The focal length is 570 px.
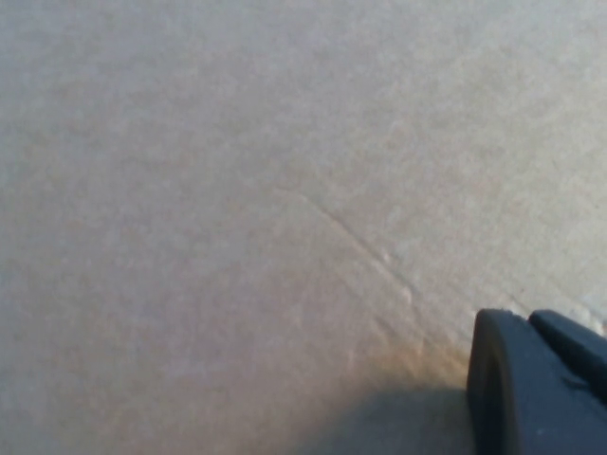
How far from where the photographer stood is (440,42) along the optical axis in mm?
183

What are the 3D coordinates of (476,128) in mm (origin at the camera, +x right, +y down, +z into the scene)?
(51, -31, 166)

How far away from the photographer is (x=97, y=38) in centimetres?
17.7

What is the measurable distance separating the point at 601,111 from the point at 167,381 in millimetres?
144

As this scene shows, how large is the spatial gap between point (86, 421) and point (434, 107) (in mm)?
124

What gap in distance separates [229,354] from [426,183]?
7.0 centimetres

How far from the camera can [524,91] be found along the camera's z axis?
174mm

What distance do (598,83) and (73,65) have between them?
0.158 m

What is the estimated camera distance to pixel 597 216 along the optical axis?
15.1 cm

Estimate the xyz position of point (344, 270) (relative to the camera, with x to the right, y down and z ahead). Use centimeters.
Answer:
(1.2, 0.9, 14.1)

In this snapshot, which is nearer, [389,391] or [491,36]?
[389,391]

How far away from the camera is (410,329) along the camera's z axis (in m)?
0.133

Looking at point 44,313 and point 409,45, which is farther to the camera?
point 409,45

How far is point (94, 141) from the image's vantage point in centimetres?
15.8

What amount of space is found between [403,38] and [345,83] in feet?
0.091

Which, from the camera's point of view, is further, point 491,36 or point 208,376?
point 491,36

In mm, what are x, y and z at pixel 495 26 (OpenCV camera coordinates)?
(64, -68, 188)

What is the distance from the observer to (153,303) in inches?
5.32

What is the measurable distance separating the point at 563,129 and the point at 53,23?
6.16 inches

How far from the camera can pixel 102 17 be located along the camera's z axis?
181 mm

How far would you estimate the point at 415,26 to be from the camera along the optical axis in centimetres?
18.6
